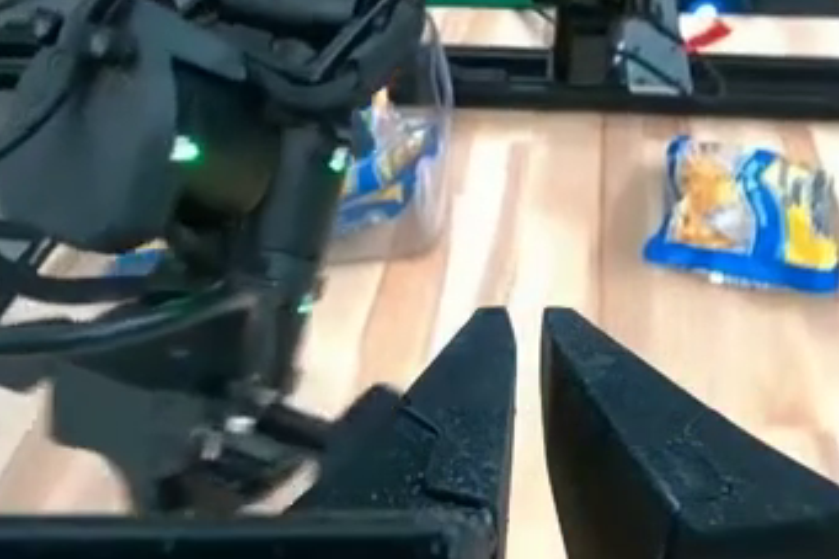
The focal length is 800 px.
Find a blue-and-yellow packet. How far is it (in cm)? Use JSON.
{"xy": [751, 205], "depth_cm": 49.8}
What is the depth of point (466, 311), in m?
0.490
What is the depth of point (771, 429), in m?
0.416
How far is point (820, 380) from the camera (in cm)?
44.1
